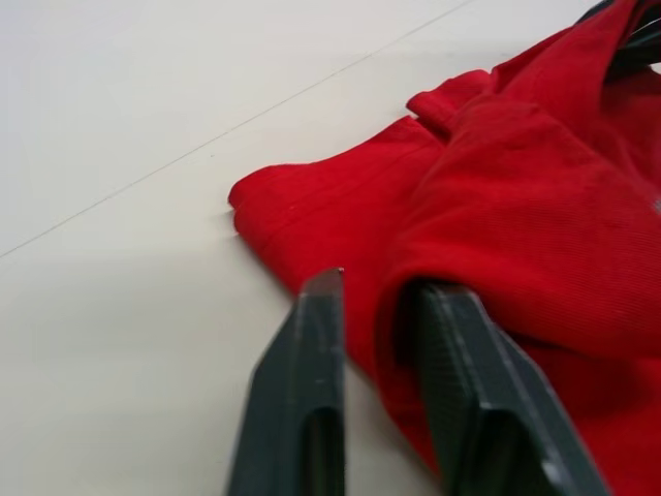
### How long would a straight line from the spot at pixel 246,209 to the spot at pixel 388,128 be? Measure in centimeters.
Best guess: 8.1 centimeters.

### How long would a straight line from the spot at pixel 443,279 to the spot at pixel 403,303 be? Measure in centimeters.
Best guess: 0.9 centimeters.

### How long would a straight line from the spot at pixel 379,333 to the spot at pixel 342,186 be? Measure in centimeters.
Best guess: 8.6 centimeters.

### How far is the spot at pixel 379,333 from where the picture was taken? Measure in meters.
Its depth is about 0.083 meters.

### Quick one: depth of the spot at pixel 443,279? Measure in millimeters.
Looks like 77 millimeters.

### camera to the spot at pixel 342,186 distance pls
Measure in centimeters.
That's 15.9 centimeters.

